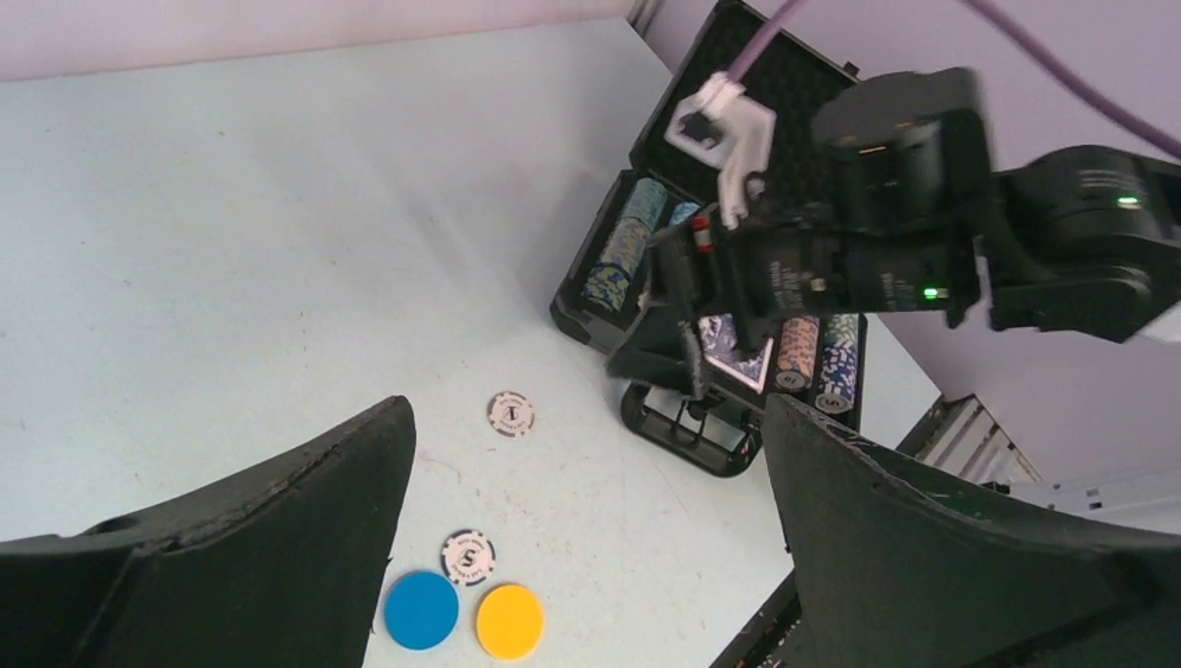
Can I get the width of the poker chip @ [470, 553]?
Approximately 4.0 centimeters
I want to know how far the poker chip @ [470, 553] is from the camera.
Approximately 44.5 centimeters
